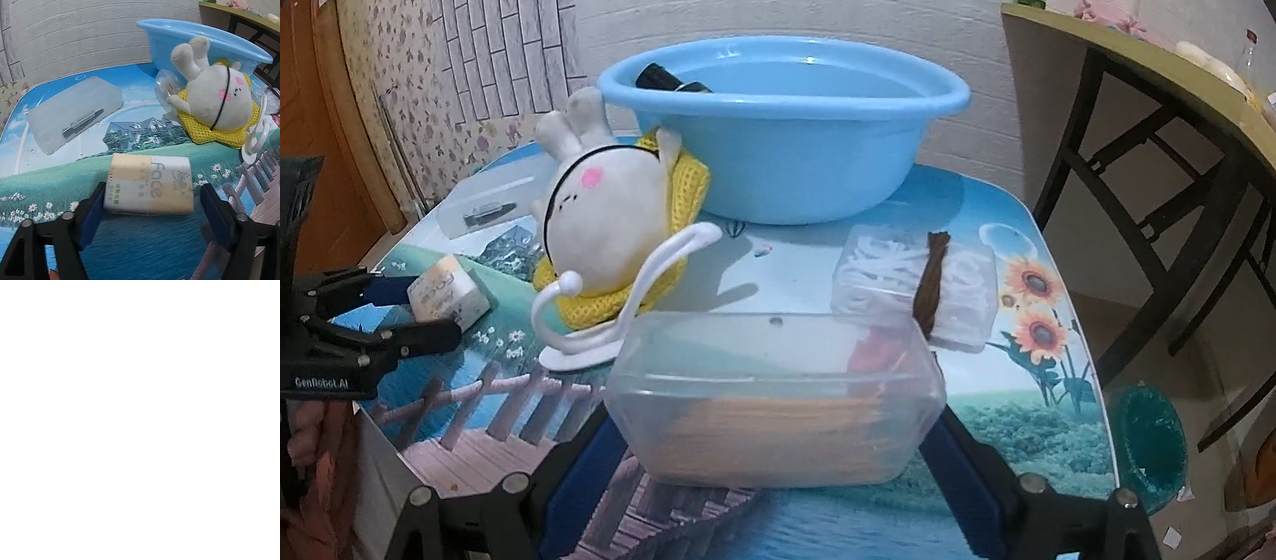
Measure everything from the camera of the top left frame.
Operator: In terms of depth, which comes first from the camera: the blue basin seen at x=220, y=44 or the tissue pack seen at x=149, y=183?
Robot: the tissue pack
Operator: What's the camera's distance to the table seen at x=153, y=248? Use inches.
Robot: 3.8 in
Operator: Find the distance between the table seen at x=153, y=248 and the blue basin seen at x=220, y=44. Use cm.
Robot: 20.7 cm
